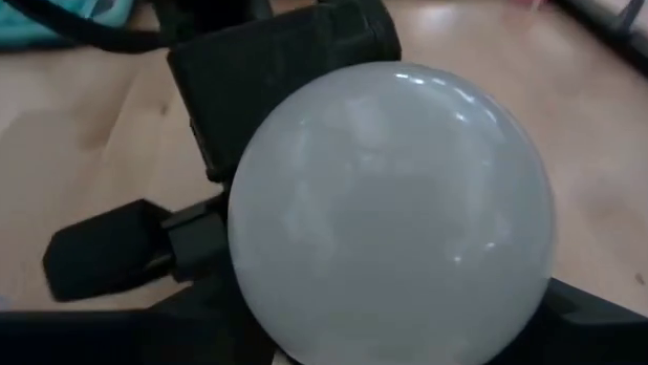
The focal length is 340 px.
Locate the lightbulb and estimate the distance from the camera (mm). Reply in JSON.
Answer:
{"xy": [392, 212], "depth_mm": 57}

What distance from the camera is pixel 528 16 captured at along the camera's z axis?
42.8 cm

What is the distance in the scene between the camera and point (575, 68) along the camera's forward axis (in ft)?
1.16

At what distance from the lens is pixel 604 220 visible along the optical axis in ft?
0.76

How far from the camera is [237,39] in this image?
0.280 feet

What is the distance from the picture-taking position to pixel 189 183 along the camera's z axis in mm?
248

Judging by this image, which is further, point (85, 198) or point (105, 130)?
point (105, 130)

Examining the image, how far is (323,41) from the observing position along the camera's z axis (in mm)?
89

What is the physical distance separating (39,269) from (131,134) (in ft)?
0.39

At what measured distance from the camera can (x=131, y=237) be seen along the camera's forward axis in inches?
4.91

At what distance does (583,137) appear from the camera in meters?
0.28

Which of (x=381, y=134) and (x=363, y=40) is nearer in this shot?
(x=381, y=134)

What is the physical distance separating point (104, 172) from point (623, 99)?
46.0 centimetres

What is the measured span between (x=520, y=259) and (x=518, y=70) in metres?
0.36

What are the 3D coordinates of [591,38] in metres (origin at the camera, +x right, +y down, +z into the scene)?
(0.314, -0.169, 0.393)

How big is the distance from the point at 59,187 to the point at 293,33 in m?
0.24

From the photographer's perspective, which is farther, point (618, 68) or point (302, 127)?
point (618, 68)

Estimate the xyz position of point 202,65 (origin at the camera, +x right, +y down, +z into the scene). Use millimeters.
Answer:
(-30, -29, 84)
